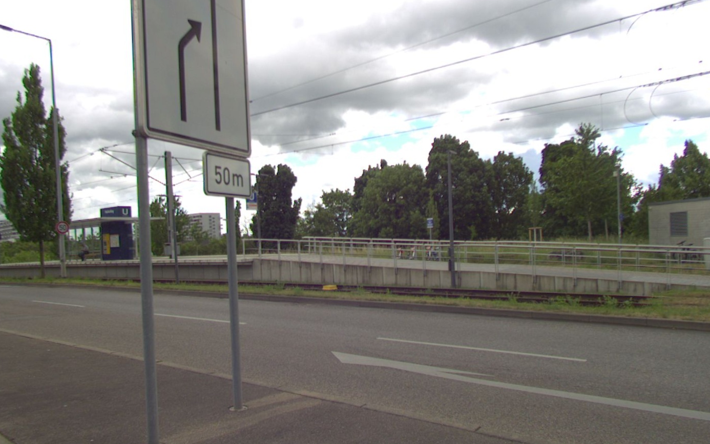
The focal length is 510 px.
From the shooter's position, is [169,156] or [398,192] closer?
[169,156]

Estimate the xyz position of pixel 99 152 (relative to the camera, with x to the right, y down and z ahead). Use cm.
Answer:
(-1419, -373, 2765)

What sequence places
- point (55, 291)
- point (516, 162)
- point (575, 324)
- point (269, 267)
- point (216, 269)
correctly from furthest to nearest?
point (516, 162)
point (216, 269)
point (269, 267)
point (55, 291)
point (575, 324)

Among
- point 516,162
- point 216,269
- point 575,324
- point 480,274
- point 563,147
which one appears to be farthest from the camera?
point 516,162

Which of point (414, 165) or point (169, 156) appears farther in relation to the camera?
point (414, 165)

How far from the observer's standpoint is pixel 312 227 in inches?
1695

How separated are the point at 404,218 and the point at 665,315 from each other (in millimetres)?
34523

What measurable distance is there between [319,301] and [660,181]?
4213cm

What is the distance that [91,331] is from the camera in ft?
30.5

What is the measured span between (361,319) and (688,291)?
30.9ft

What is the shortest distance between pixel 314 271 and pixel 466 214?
24.7m

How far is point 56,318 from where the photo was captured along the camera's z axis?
36.0 feet

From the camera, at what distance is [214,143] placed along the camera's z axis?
13.0ft

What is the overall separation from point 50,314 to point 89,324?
2845 mm

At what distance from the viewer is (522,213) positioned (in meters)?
46.1

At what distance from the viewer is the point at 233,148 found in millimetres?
4168

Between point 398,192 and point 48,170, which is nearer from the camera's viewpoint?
point 48,170

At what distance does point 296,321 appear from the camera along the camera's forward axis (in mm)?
10012

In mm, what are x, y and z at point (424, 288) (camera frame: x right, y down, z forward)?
(2517, 2343, 18644)

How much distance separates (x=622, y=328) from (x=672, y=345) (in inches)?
57.9

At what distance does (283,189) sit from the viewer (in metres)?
57.5

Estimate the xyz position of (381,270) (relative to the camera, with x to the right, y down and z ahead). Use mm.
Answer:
(1013, 1842, 19886)

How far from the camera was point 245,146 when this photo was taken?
4329 mm
